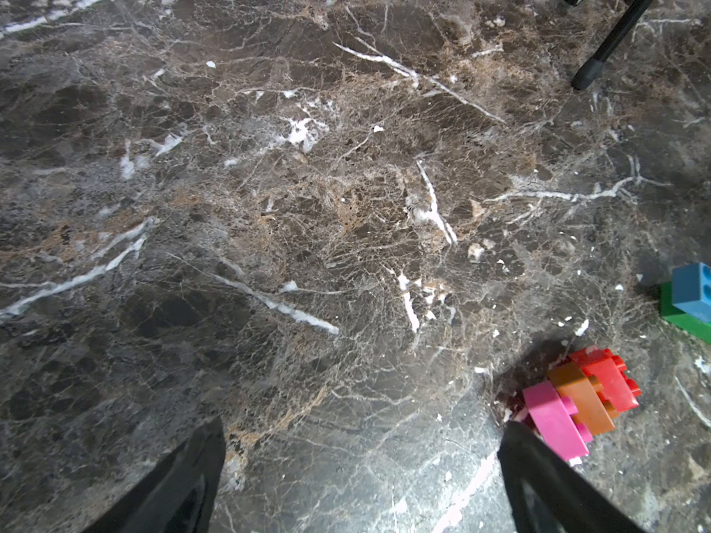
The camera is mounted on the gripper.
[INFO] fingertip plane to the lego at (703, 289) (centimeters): 13.5
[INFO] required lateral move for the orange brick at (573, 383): right
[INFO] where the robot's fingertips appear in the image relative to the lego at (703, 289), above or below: below
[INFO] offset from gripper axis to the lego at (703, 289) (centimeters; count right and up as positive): [26.3, -3.3]
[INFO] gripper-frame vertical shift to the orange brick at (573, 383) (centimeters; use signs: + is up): -6.2
